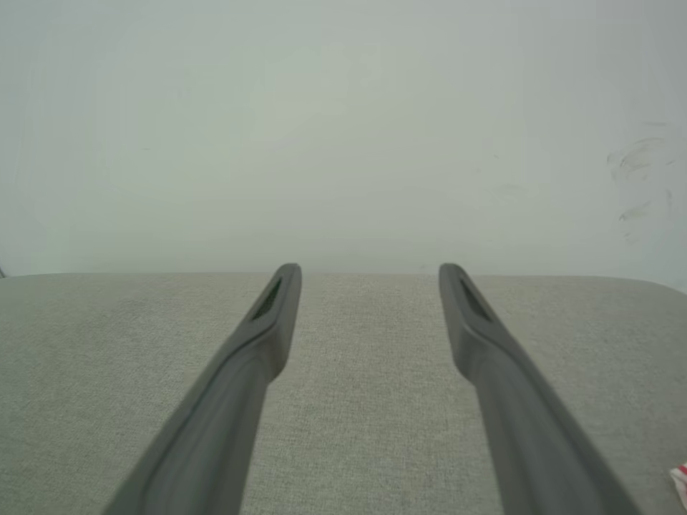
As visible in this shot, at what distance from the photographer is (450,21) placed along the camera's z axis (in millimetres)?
481

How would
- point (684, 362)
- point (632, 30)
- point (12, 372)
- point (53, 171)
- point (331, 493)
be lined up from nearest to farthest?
point (331, 493) → point (684, 362) → point (12, 372) → point (632, 30) → point (53, 171)

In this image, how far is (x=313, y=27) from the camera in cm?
51.9

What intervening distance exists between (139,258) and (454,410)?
0.745 meters

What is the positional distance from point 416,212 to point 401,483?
0.466 m

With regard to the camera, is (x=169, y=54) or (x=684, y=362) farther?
(x=169, y=54)

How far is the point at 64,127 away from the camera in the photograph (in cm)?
67.1

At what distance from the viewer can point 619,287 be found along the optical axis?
413 millimetres

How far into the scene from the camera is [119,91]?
2.031 ft

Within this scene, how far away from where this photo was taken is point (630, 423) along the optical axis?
238 mm

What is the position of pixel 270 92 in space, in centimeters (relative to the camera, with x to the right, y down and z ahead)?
(-11.9, -26.9, 57.3)

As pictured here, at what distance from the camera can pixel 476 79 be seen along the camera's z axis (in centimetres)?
50.8

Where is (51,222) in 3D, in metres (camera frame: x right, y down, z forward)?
(-0.639, -0.078, 0.785)

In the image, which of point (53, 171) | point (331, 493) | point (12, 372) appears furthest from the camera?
point (53, 171)

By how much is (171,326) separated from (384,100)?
0.439 m

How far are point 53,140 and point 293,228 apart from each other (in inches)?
19.59

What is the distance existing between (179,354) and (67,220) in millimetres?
629

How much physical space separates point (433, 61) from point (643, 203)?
419 millimetres

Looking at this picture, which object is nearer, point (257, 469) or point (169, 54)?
point (257, 469)

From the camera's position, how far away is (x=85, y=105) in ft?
2.110

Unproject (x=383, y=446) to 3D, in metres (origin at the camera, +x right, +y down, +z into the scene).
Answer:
(0.028, 0.133, 0.244)

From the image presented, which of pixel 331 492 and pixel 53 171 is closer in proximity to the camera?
pixel 331 492

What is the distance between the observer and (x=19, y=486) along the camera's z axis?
0.803 feet
